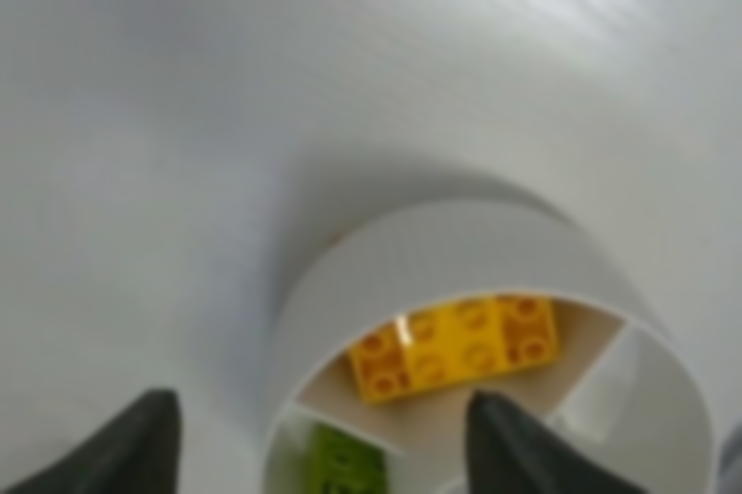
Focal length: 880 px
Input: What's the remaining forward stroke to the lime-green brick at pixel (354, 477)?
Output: 79 millimeters
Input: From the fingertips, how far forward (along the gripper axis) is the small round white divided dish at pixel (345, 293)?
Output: 99 millimeters
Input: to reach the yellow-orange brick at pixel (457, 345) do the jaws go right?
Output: Yes
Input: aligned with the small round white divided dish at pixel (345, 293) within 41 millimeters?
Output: No
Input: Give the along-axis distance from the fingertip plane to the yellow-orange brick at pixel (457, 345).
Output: 84 millimeters
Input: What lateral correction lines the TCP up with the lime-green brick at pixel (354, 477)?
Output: Right by 10 millimeters
